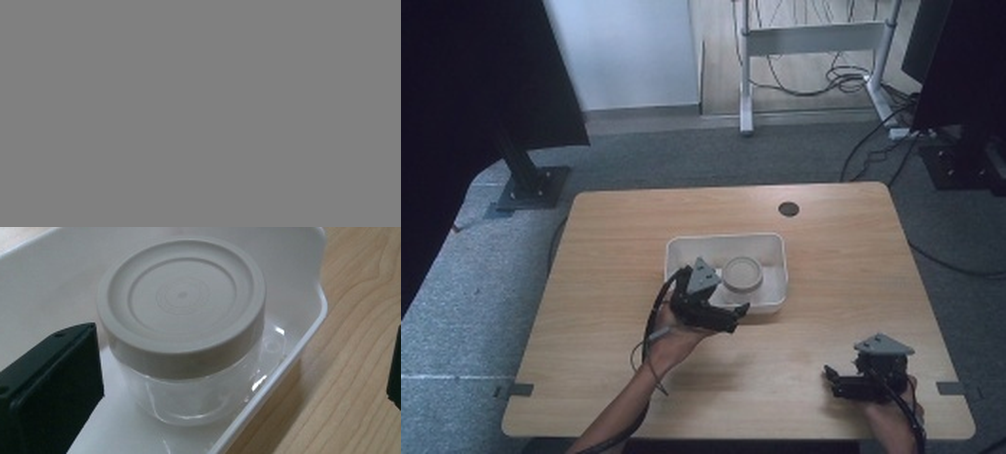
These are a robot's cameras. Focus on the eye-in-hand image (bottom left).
camera depth of the pale round lid @ (180, 298) (inches)	6
camera depth of pixel (176, 276) (inches)	6
camera depth of pixel (341, 349) (inches)	9
camera depth of pixel (156, 353) (inches)	5
camera depth of pixel (173, 448) (inches)	8
camera depth of pixel (68, 285) (inches)	8
